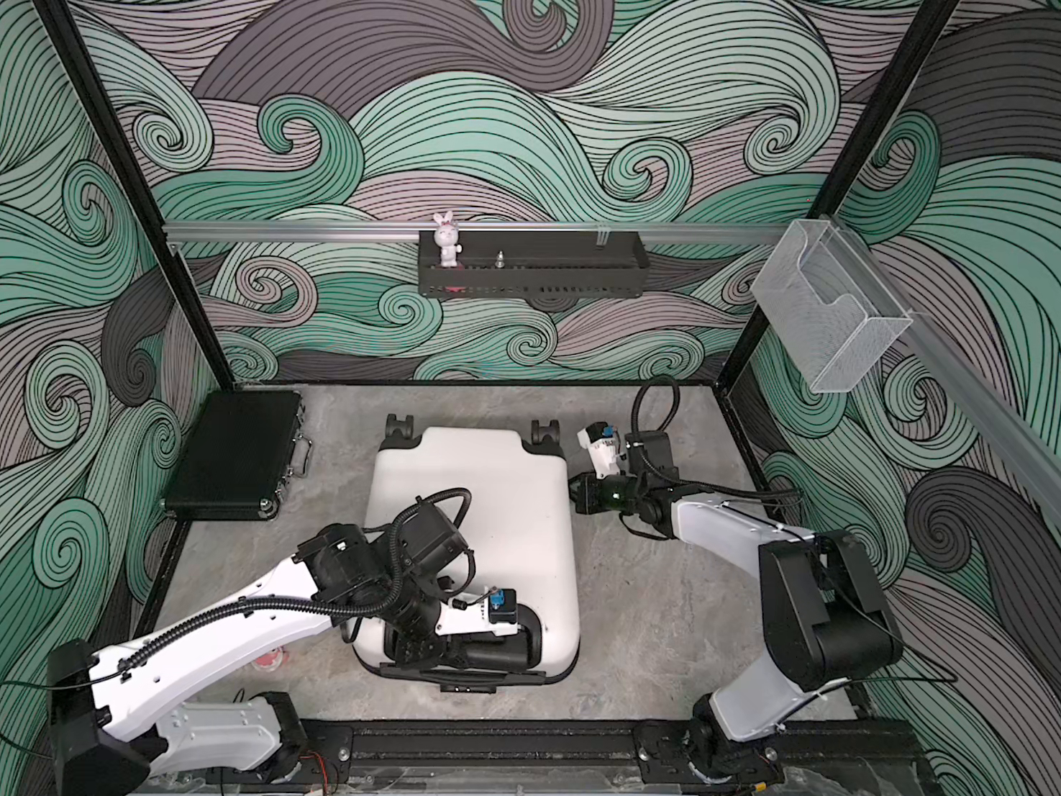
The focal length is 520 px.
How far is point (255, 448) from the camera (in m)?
1.04
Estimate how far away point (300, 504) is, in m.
1.03
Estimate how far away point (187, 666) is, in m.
0.41
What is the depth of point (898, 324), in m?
0.75
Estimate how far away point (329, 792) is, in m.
0.70
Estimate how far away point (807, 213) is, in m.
0.95
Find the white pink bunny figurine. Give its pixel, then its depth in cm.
(446, 232), 90.2 cm
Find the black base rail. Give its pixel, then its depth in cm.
(338, 752), 74.6 cm
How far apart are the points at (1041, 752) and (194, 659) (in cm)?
93.1
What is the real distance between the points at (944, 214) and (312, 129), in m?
0.94
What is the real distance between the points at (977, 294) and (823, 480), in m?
0.39
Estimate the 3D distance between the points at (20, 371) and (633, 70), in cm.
96.6
